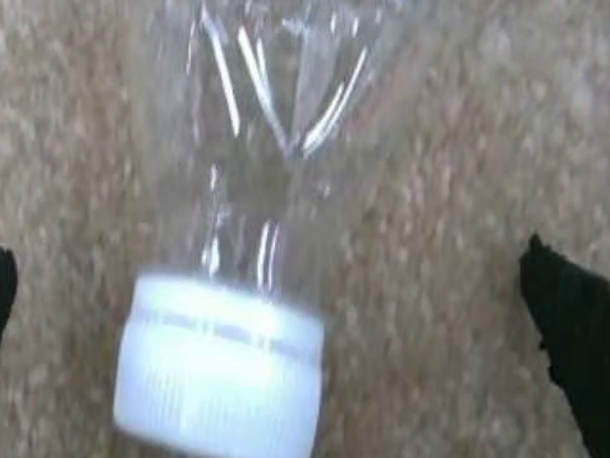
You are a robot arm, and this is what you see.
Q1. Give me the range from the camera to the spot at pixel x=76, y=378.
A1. 0.130 metres.

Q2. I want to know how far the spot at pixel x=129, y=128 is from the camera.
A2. 0.144 metres.

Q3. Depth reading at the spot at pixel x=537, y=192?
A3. 0.138 metres.

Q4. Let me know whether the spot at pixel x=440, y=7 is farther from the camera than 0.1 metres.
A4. Yep.

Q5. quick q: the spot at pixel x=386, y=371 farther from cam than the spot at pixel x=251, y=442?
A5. Yep.

